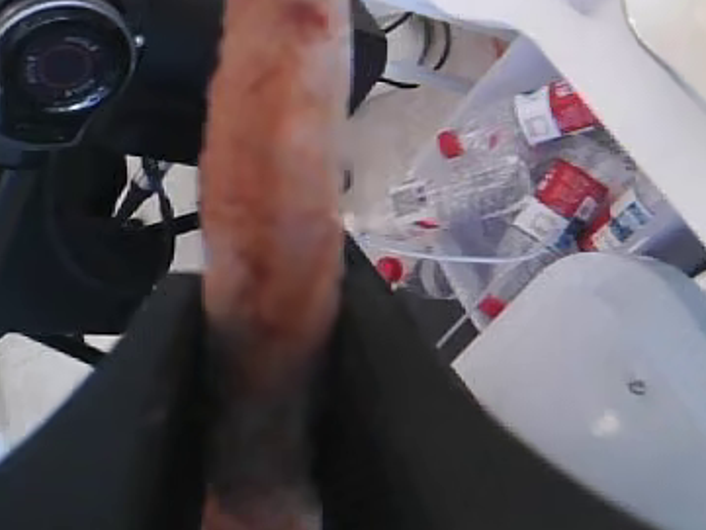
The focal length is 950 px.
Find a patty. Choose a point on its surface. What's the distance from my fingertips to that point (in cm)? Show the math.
Where the fingertips would meet: at (262, 336), depth ≈ 12.2 cm
Patty: at (272, 149), depth ≈ 10.1 cm
Ahead = object depth − fingertip depth = 10.1 − 12.2 = -2.1 cm
Right of the fingertips ≈ 0.1 cm
Down from the fingertips ≈ -2.4 cm
Total distance = √(ahead² + right² + down²) = √((-2.1)² + 0.1² + (-2.4)²) = 3.2 cm
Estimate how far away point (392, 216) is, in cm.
118.3
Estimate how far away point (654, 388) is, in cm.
55.3
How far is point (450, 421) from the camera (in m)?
0.083
